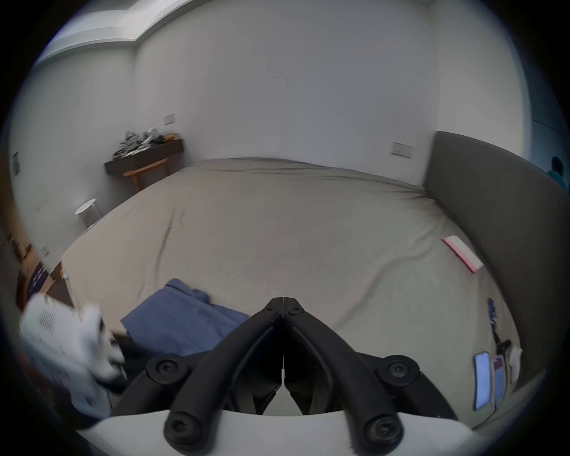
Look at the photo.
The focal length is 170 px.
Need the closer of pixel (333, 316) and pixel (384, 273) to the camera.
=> Pixel (333, 316) is nearer.
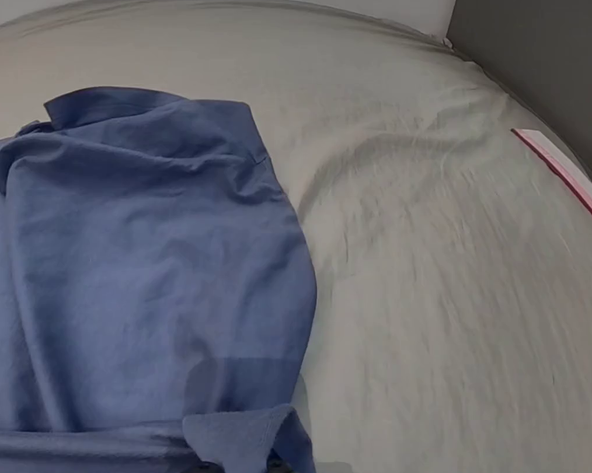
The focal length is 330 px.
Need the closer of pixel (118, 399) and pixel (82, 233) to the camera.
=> Pixel (118, 399) is nearer.
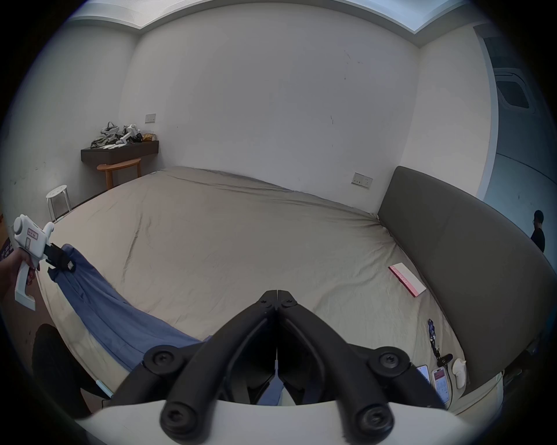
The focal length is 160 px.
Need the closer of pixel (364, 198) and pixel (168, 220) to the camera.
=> Pixel (168, 220) is nearer.
